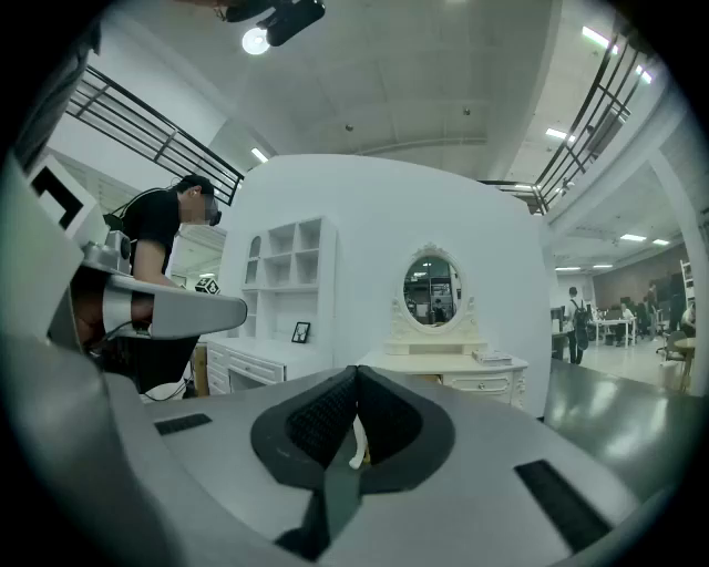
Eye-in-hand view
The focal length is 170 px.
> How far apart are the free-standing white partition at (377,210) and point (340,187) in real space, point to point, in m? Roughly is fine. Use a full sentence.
In the real scene, the free-standing white partition at (377,210) and point (340,187) are separated by 0.5m, point to point.
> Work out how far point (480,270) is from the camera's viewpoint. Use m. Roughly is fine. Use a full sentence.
The distance between the lens and point (480,270) is 1.1m.
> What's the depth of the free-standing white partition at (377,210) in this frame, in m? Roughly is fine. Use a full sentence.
From where the picture was taken, the free-standing white partition at (377,210) is about 1.5m away.
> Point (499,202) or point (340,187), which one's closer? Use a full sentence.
Comparing how far point (340,187) and point (499,202) are from the camera, the nearer is point (499,202).
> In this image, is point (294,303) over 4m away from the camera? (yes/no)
No.
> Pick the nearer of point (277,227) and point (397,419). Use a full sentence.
Comparing point (277,227) and point (397,419), the smaller distance from the camera belongs to point (397,419).
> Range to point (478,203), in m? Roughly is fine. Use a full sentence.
The z-distance from the camera to point (478,203) is 1.2m.
